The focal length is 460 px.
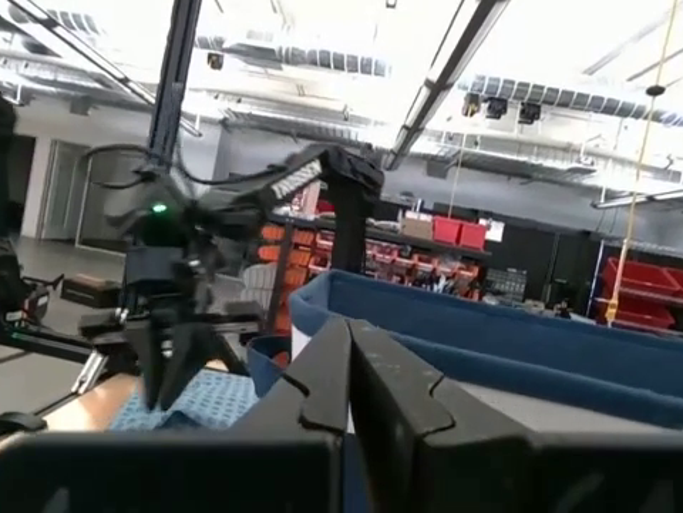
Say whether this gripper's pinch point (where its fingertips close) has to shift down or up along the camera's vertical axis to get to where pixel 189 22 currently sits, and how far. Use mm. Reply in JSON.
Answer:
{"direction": "up", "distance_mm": 395}

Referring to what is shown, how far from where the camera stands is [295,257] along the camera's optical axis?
2.566m

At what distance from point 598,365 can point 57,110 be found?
226.22 inches

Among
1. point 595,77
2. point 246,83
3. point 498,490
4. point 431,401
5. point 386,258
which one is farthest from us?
point 246,83

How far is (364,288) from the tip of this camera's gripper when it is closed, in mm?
308

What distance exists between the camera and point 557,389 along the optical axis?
0.147m

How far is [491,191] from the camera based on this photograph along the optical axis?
479.0cm

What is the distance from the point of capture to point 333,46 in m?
3.508

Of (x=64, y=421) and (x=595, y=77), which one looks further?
(x=595, y=77)

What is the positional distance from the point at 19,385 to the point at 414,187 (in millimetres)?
3805

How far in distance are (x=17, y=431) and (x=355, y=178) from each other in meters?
0.541

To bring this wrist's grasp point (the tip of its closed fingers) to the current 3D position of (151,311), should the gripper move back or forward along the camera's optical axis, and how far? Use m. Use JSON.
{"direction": "forward", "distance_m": 0.302}

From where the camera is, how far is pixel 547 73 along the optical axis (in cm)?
365.0

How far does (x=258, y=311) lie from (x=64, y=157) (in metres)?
5.441

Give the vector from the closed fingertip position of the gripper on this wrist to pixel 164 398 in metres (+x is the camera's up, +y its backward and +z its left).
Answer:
(-0.104, -0.278, 0.155)

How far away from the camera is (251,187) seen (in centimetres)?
53.9

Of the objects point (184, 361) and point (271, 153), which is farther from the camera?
point (271, 153)

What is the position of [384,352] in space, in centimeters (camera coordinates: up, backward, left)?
(-1.7, -8.4, -0.8)

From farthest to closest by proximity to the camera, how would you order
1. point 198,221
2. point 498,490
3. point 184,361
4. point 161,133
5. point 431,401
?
point 161,133, point 198,221, point 184,361, point 431,401, point 498,490

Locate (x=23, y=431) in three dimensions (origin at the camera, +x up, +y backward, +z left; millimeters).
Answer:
(-203, -499, 369)

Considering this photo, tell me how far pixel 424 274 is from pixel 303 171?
1.699 meters

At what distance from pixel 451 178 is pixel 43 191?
14.385 feet

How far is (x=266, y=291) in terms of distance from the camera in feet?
8.650

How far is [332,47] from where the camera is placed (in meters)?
3.511

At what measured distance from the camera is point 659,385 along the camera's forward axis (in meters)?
0.422

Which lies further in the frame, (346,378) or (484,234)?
(484,234)

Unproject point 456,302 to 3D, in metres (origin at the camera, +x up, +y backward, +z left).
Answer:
(-0.042, -0.433, -0.104)
